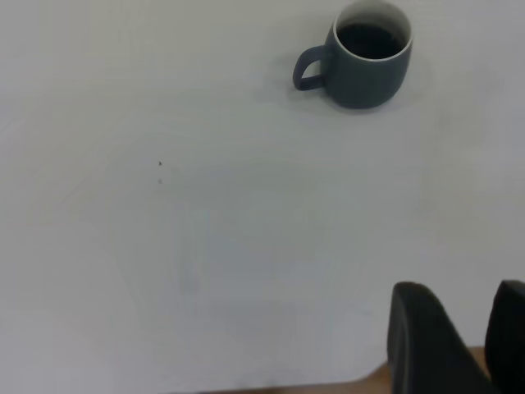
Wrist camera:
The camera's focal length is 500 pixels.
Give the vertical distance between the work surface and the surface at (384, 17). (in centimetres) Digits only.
6.3
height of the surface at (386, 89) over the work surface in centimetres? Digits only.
3.2
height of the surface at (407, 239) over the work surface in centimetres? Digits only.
0.0
